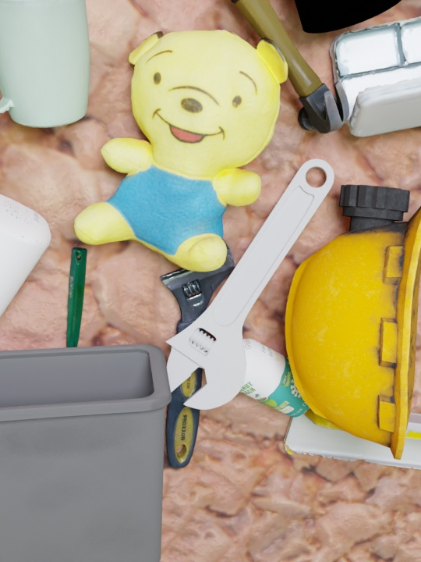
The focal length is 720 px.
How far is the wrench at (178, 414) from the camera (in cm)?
74.3
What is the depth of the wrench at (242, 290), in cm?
70.3
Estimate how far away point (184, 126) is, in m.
0.592
